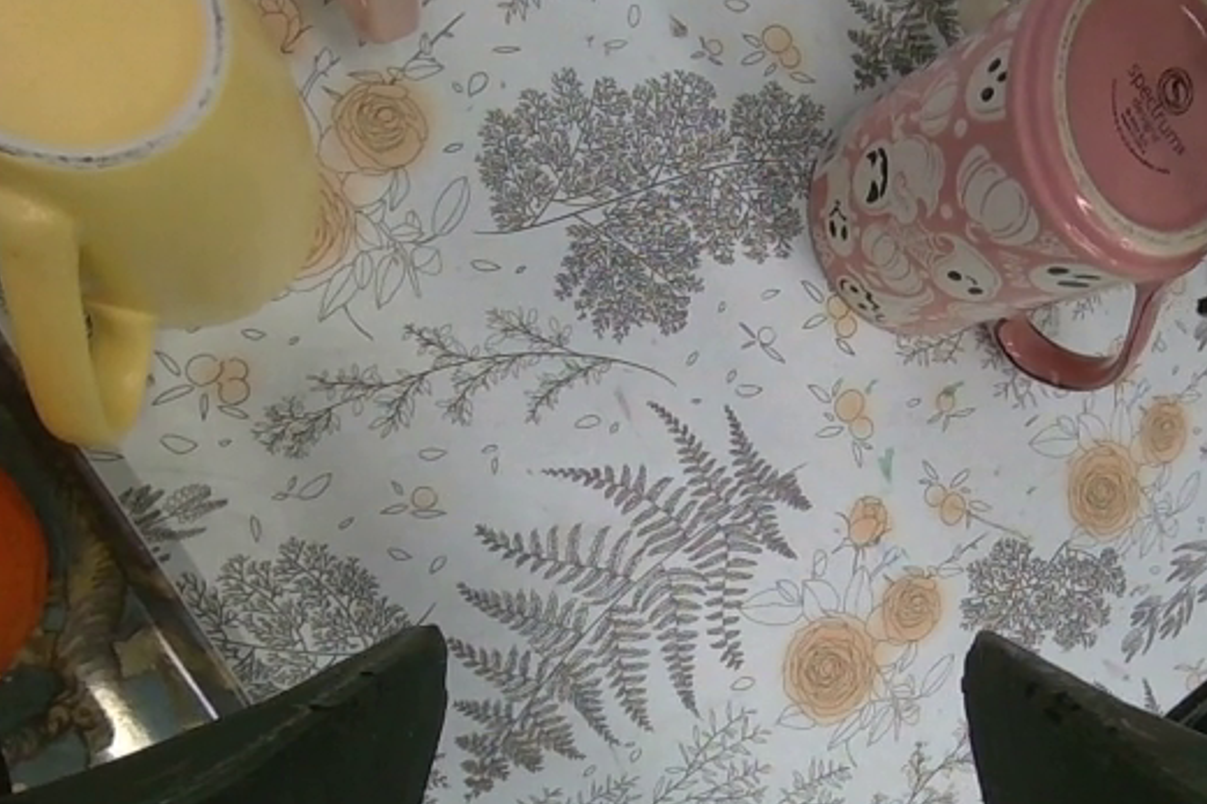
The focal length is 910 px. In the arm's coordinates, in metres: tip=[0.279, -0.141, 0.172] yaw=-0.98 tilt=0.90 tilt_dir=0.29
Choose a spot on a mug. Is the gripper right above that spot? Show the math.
Mug: pixel (1069, 154)
Spot straight below the gripper: (530, 579)
Offset right in the picture ≈ 0.112 m
Offset up in the picture ≈ 0.114 m
Picture right, in the arm's axes = (cos(yaw), sin(yaw)) = (cos(-0.98), sin(-0.98)) = (0.557, -0.830)
Picture up, in the arm's axes = (-sin(yaw), cos(yaw)) = (0.830, 0.557)
Move = offset right × picture right + offset up × picture up = 0.112 × (0.557, -0.830) + 0.114 × (0.830, 0.557) = (0.157, -0.029) m
Goal = tip + move = (0.279, -0.141) + (0.157, -0.029) = (0.436, -0.170) m
Length of the move = √(0.157² + (-0.029)²) = 0.160 m
Lined up (within 0.02 m)? 0.160 ≥ 0.02, so no
